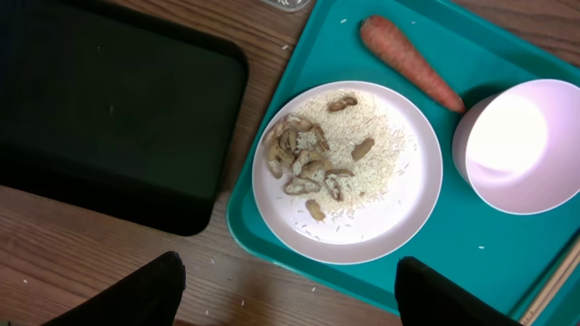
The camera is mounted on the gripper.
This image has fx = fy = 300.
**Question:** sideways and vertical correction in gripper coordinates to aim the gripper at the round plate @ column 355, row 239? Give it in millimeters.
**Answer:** 71 mm to the right, 143 mm down.

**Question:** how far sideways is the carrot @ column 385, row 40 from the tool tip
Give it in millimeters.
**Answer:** 83 mm to the right.

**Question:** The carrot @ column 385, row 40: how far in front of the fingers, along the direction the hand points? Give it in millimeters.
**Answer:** Approx. 206 mm.

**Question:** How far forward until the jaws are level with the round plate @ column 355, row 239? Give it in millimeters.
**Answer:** Approx. 181 mm.

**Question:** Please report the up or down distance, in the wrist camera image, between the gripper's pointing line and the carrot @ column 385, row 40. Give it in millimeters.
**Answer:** 56 mm up.

